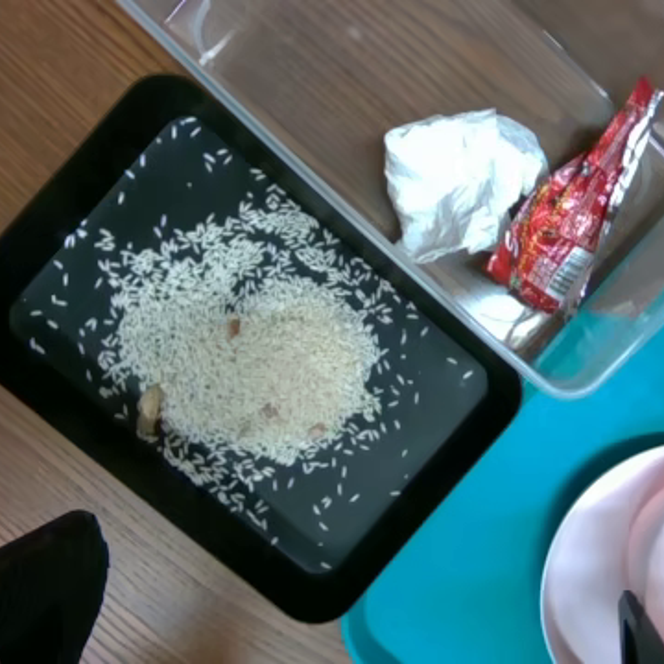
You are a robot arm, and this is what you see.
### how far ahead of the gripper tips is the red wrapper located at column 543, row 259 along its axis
25.2 cm.

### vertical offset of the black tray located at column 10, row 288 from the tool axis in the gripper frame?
Down by 5.3 cm.

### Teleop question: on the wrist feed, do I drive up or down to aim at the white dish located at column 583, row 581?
Down.

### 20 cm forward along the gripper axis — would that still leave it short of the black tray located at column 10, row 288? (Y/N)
Y.

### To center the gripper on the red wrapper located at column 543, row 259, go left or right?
Right.

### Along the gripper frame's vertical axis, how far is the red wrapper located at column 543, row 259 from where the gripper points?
Down by 3.9 cm.

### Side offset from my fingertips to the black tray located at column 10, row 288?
Left by 21.8 cm.

